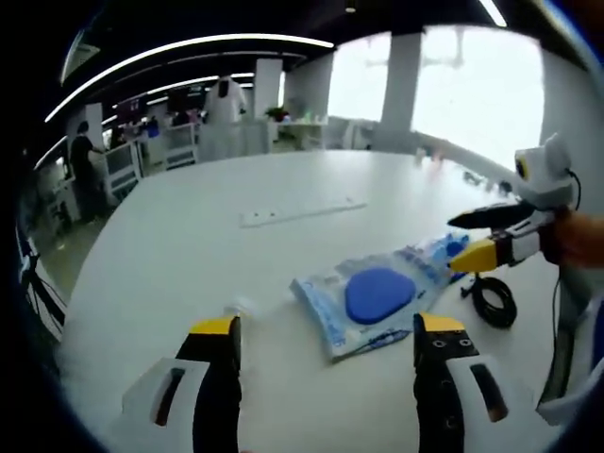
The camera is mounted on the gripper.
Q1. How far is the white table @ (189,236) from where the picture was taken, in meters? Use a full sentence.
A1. Measured from the camera, the white table @ (189,236) is 0.329 m away.

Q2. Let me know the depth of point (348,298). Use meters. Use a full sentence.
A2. In camera coordinates, point (348,298) has a depth of 0.237 m.

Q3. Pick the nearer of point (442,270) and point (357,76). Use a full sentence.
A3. The nearer to the camera, of point (442,270) and point (357,76), is point (442,270).

